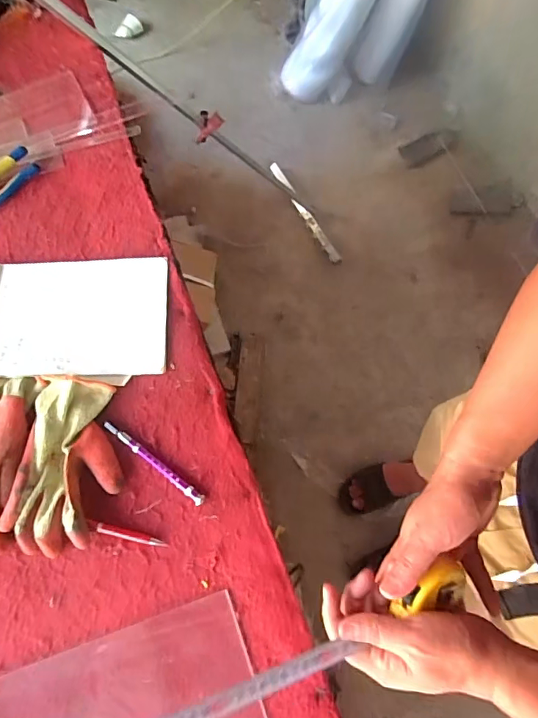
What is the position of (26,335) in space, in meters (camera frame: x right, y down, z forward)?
(-0.340, -0.031, 0.653)

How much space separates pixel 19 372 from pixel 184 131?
1.413m

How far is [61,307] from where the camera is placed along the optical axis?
674 millimetres

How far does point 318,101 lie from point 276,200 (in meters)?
0.456

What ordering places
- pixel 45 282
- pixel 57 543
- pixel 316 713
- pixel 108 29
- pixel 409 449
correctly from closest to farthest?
pixel 316 713 < pixel 57 543 < pixel 45 282 < pixel 409 449 < pixel 108 29

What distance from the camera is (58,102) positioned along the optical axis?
795 mm

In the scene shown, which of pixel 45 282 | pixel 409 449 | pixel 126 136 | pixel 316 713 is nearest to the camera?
pixel 316 713

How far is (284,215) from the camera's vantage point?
181.3 cm

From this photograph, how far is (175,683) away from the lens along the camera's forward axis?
1.722 feet

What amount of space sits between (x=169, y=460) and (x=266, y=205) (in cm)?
141.9

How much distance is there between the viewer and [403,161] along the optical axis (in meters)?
1.802

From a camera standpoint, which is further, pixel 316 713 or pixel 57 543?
pixel 57 543

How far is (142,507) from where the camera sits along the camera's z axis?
1.931ft

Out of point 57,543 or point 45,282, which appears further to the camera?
point 45,282

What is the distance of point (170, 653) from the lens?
537 millimetres

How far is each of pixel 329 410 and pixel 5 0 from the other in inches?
48.59

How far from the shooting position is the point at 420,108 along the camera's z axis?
1838 millimetres

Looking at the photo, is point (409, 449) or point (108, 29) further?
point (108, 29)

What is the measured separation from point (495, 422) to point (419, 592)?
0.552 feet

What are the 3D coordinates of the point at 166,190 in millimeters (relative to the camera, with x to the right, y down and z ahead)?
(-378, -617, 1746)

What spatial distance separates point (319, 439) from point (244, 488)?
0.897 m

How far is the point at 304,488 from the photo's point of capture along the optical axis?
1.420 metres

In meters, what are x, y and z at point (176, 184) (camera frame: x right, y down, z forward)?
(-0.346, -0.645, 1.765)
